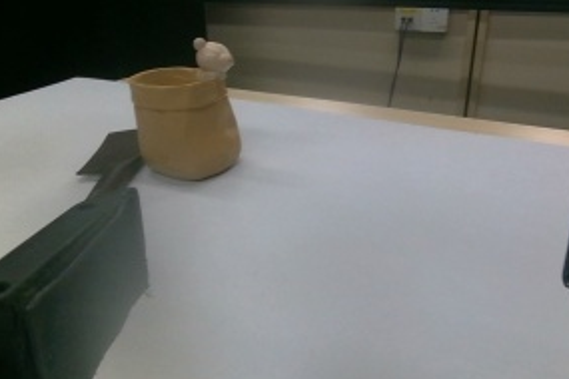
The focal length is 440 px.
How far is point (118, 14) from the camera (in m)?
1.17
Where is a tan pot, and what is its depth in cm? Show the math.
Location: (190, 144)
Edge pixels: (139, 130), (231, 114)
Span in pixels = √((231 − 139)² + (130 − 114)²) = 93 px
Physical span ≈ 7.4 cm
Distance from the camera = focal length × physical span / span in pixels = 440 × 7.4 / 93 = 35.0 cm
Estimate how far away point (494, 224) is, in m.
0.28
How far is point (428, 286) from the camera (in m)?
0.23
